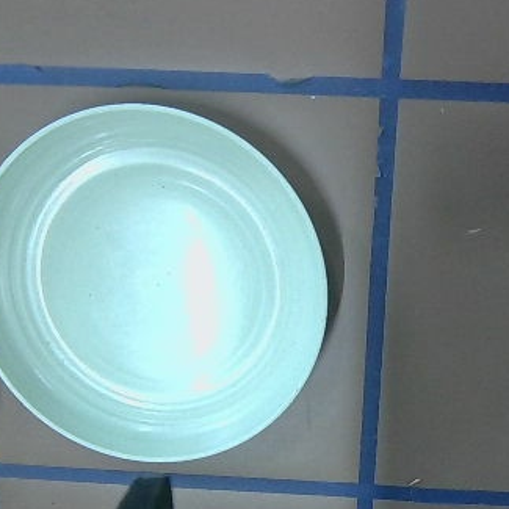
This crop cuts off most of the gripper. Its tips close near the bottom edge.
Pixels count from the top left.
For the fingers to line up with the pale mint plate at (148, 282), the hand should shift 12.5 cm to the left.
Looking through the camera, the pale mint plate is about 41.0 cm away.
